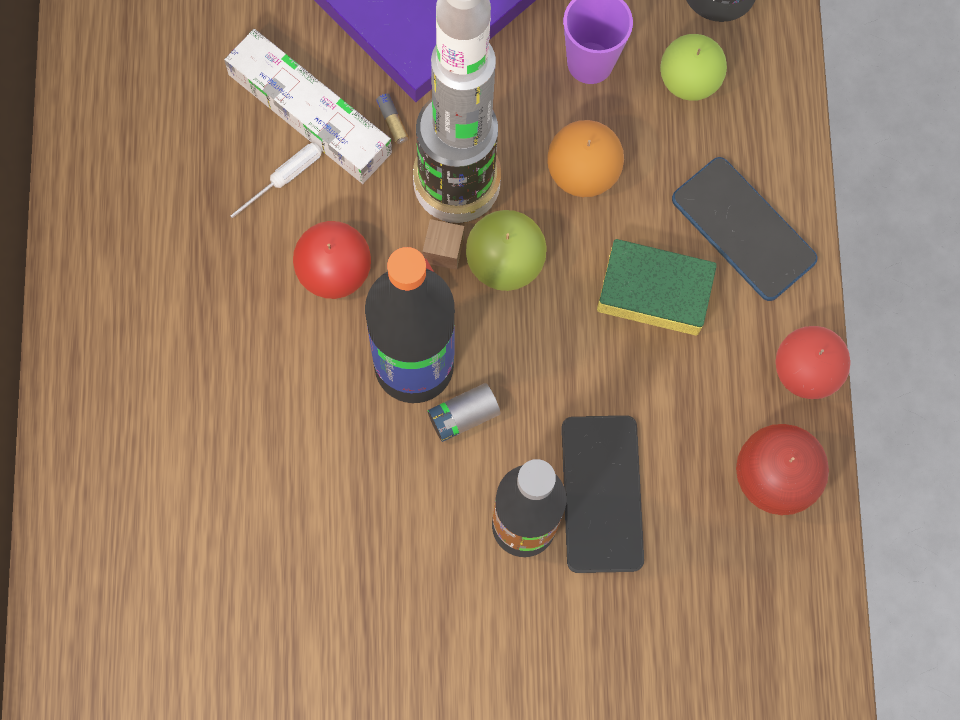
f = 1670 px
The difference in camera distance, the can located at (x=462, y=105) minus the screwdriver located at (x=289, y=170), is -23 cm.
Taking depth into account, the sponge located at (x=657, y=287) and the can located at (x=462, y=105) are 30 cm apart.
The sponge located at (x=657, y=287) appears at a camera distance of 158 cm.
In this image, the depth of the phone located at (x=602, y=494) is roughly 155 cm.
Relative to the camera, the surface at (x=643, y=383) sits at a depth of 159 cm.
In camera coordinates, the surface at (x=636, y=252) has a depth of 159 cm.
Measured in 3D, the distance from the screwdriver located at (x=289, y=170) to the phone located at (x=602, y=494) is 44 cm.
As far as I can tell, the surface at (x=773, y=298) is 161 cm from the camera.
